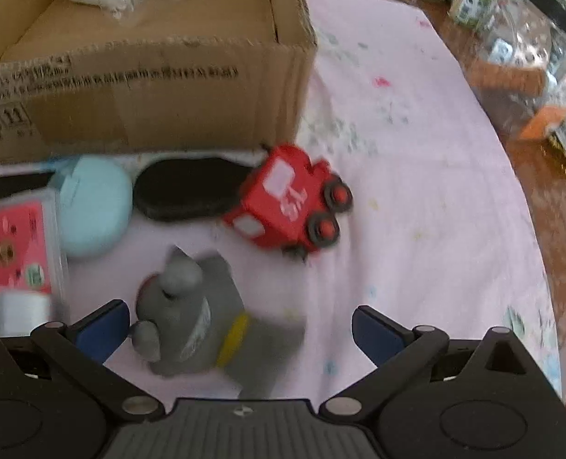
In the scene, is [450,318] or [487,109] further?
[487,109]

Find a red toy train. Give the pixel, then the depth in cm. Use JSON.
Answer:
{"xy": [287, 203], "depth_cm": 15.1}

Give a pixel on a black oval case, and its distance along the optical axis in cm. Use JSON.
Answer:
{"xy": [184, 188], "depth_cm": 17.4}

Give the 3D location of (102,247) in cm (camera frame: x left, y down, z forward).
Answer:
(8.9, 0.9, 15.3)

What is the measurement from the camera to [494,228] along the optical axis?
212mm

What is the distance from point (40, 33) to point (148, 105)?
0.681 ft

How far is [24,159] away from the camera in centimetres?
17.1

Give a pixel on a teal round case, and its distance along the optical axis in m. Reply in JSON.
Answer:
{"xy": [92, 204], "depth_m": 0.151}

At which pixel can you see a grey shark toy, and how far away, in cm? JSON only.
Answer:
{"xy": [199, 315], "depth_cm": 11.0}

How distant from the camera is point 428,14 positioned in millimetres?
365

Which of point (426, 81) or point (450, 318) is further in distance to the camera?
point (426, 81)

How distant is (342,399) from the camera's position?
61 millimetres

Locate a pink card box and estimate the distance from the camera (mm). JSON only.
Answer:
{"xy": [2, 253], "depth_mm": 125}

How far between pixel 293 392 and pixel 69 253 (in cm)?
12.7

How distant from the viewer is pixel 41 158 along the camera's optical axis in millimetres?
174

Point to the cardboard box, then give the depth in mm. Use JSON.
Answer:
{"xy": [125, 93], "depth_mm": 145}

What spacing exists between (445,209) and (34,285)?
0.790 feet

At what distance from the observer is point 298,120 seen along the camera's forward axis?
0.181 metres

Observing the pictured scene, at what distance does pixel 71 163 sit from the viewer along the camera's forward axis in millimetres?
159

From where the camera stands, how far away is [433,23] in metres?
0.353

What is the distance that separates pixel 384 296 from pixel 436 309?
0.034 meters

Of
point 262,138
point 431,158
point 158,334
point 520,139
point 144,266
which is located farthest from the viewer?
point 520,139

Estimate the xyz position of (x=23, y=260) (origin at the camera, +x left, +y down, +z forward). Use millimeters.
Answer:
(120, 15, 127)
